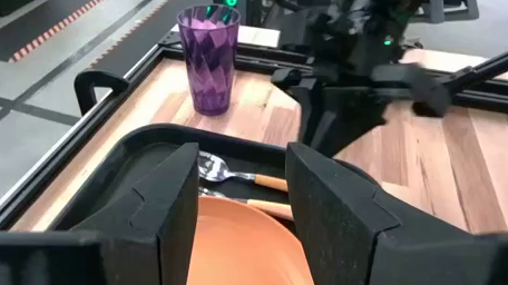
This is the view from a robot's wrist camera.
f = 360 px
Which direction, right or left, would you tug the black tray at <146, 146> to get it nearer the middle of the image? right
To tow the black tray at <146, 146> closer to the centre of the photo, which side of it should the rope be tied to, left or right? right
